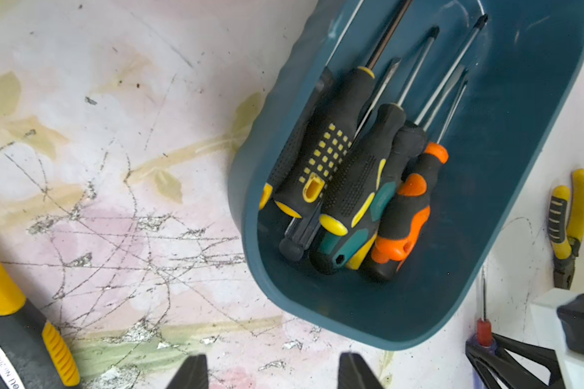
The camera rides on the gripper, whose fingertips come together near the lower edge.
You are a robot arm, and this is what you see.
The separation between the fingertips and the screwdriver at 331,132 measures 0.13m.
